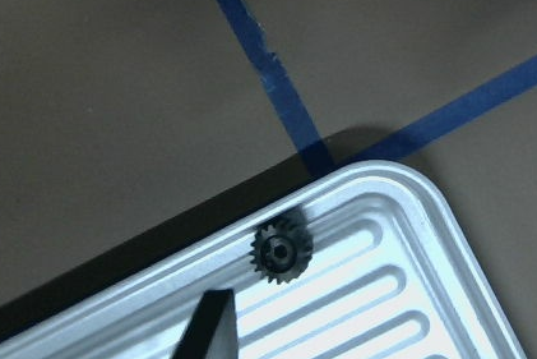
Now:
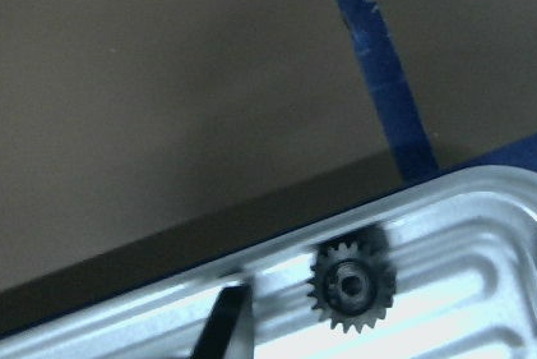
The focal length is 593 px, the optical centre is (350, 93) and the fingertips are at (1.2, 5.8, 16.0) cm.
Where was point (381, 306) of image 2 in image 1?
[300, 263]
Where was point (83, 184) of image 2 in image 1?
[84, 205]
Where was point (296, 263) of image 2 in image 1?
[240, 242]
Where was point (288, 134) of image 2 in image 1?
[225, 153]
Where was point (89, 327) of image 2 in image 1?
[105, 303]
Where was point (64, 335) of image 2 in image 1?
[87, 311]
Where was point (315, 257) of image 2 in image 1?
[254, 236]
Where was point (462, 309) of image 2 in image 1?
[360, 257]
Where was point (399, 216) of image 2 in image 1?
[311, 199]
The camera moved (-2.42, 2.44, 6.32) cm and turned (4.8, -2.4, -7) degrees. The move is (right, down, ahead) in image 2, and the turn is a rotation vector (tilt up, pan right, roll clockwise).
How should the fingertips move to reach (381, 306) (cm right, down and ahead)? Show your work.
Match in image 1: (300, 263)
Lens distortion: small
Without the rotation = (300, 263) rotated by (-4.8, 2.4, 7) degrees = (300, 311)
Shift in x = 300 - 381 = -81 px
Pixels from centre = 300 - 350 = -50 px
Depth = (focal length · move right - pixels from centre · move ahead) / shift = (593 · (-2.42) - (-50) · 6.32) / (-81) = (-1435.06 - (-316)) / (-81) = -1119.06 / (-81) = 13.8 cm
Right of the camera = (x - centre x) · depth / focal length = (381 - 350) · 13.8 / 593 = 0.7 cm
Down from the camera = (y - centre y) · depth / focal length = (306 - 93) · 13.8 / 593 = 5.0 cm
From the fingertips = (right, down, depth) - fingertips = (0.7, 5.0, 13.8) - (1.2, 5.8, 16.0) = (-0.5, -0.8, -2.2) cm
Between the fingers? maybe
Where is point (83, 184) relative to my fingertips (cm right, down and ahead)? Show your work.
Match in image 1: (84, 205)
Lens distortion: small
Without the rotation = (84, 205) rotated by (-4.8, 2.4, 7) degrees = (94, 223)
Shift in y = 223 - 184 = 39 px
Pixels from centre = 223 - 93 = 130 px
Depth = (focal length · move down - pixels from centre · move ahead) / shift = (593 · 2.44 - 130 · 6.32) / 39 = (1446.92 - 821.6) / 39 = 625.32 / 39 = 16.0 cm
Right of the camera = (x - centre x) · depth / focal length = (83 - 350) · 16.0 / 593 = -7.2 cm
Down from the camera = (y - centre y) · depth / focal length = (184 - 93) · 16.0 / 593 = 2.5 cm
From the fingertips = (right, down, depth) - fingertips = (-7.2, 2.5, 16.0) - (1.2, 5.8, 16.0) = (-8.4, -3.3, 0.0) cm
Between the fingers? no
